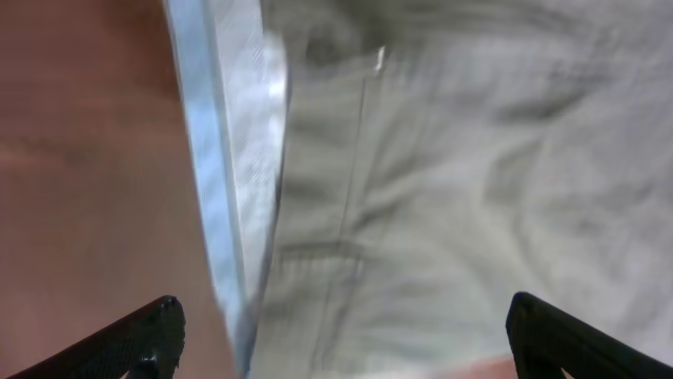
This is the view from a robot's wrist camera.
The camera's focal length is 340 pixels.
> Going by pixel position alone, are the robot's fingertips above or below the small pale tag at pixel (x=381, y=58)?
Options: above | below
below
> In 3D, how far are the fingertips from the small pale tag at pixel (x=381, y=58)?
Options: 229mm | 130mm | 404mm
130mm
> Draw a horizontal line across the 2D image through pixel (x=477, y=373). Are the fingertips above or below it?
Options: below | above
above
